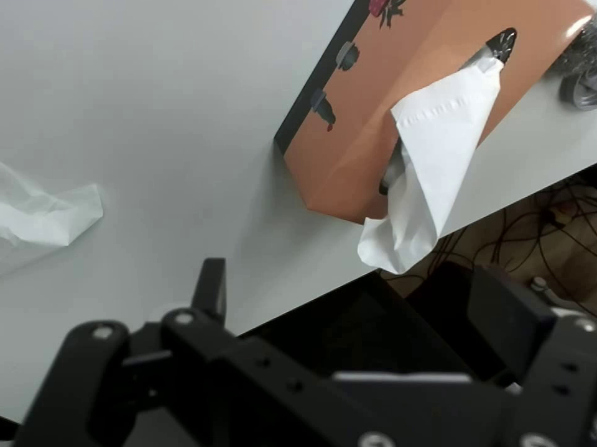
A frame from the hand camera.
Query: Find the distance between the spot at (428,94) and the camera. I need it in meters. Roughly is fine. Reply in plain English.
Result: The distance from the camera to the spot at (428,94) is 0.34 m.
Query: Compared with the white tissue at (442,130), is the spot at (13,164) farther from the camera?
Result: Yes.
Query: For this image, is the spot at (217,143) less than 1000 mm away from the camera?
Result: Yes.
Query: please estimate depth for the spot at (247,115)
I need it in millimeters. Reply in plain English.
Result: Along the camera's viewing axis, the spot at (247,115) is 462 mm out.
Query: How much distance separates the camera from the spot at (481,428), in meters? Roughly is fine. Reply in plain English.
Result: The camera sees the spot at (481,428) at a depth of 0.09 m.
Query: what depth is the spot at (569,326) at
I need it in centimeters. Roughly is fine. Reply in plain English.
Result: The z-distance from the camera to the spot at (569,326) is 12 cm.
